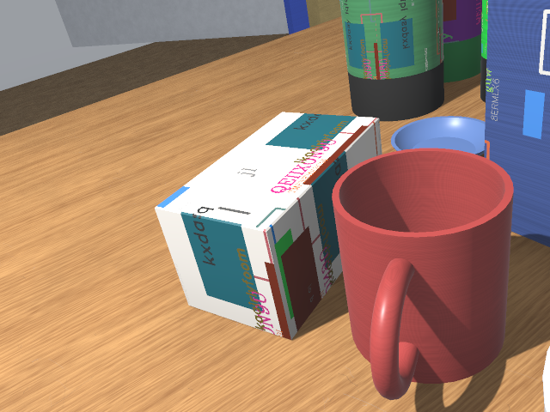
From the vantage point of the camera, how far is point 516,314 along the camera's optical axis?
0.253 m

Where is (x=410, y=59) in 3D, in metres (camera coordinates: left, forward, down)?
(-0.116, 0.444, -0.125)

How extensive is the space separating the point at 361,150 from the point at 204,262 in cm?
11.0

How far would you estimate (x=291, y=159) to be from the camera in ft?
0.941

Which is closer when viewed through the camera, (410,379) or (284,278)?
(410,379)

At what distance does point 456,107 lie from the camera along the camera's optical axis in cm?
47.4

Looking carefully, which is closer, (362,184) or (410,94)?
(362,184)

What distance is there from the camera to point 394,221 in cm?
26.6

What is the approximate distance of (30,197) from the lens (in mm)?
475

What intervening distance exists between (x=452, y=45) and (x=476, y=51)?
0.029 meters

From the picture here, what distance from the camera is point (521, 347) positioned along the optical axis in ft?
0.773

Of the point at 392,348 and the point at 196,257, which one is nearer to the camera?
the point at 392,348

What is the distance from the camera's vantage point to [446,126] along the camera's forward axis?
0.422 m

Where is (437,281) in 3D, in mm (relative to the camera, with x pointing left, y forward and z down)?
(-62, 198, 29)

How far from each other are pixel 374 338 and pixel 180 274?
0.460ft

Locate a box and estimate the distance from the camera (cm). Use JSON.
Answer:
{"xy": [267, 221], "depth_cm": 23.6}

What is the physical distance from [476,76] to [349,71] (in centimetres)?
14.4

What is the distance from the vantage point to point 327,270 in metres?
0.287
